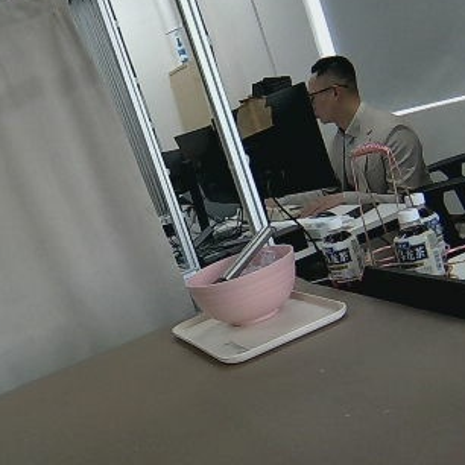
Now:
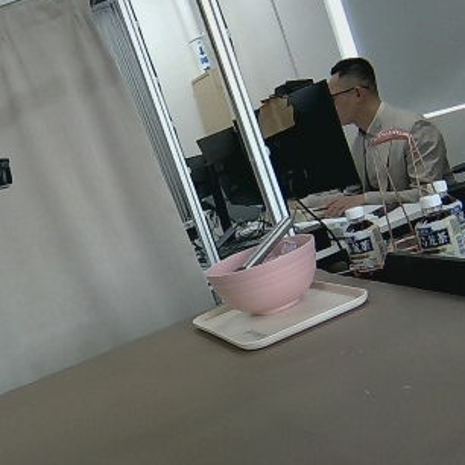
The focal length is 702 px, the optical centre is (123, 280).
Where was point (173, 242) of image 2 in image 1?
[152, 243]
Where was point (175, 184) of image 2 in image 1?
[153, 182]
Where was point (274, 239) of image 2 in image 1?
[253, 249]
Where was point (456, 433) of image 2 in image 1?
[436, 464]
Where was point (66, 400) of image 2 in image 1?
[45, 412]
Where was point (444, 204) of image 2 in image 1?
[421, 217]
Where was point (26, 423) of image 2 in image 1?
[6, 435]
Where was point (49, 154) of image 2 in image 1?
[27, 154]
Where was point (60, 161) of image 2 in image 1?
[38, 162]
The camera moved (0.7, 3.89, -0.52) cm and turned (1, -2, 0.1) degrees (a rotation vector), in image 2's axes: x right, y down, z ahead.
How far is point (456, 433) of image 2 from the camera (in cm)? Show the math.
In image 1: (436, 464)
Lens distortion: small
With the camera's turn undone = (436, 464) rotated by (-1, 2, -0.1) degrees = (468, 480)
Shift in y = 480 - 433 = 47 px
Pixels from centre = 480 - 280 = 200 px
Depth = (focal length · move down - pixels from centre · move ahead) / shift = (702 · 3.89 - 200 · (-0.52)) / 47 = (2730.78 - (-104)) / 47 = 2834.78 / 47 = 60.3 cm
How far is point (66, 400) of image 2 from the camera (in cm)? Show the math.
In image 1: (45, 412)
Lens distortion: small
With the camera's turn undone = (45, 412) rotated by (-1, 2, -0.1) degrees = (70, 424)
Shift in y = 424 - 400 = 24 px
Pixels from centre = 424 - 280 = 144 px
Depth = (focal length · move down - pixels from centre · move ahead) / shift = (702 · 3.89 - 144 · (-0.52)) / 24 = (2730.78 - (-74.88)) / 24 = 2805.66 / 24 = 116.9 cm
